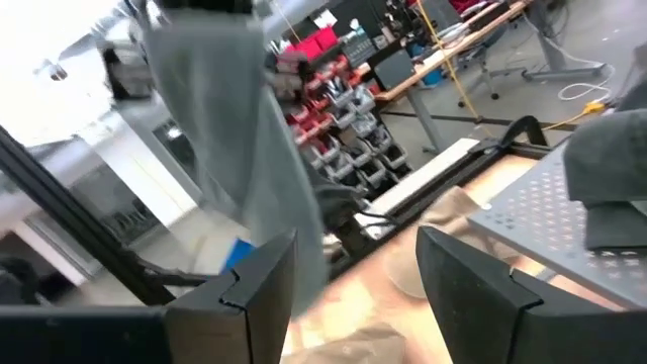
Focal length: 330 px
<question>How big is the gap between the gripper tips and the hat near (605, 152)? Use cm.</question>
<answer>approx 22.2 cm</answer>
